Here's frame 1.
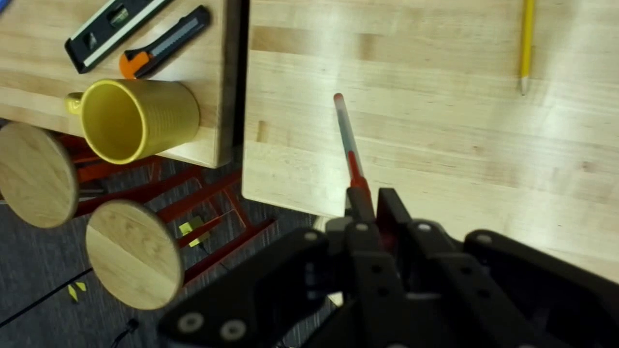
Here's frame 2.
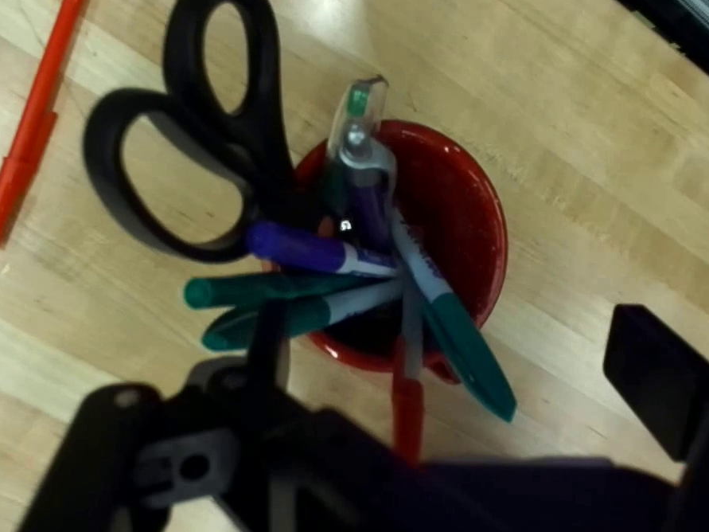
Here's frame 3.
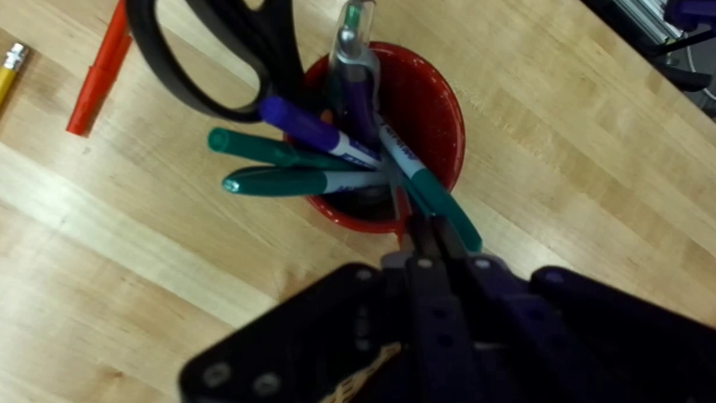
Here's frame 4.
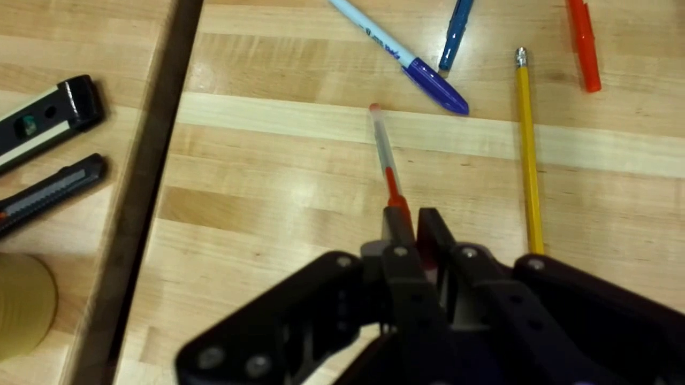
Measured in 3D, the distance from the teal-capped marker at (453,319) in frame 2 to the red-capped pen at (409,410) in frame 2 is 4cm.
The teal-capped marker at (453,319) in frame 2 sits 21cm from the camera.
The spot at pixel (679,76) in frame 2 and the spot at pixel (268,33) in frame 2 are 29cm apart.
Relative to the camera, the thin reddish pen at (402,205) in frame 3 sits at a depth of 20cm.
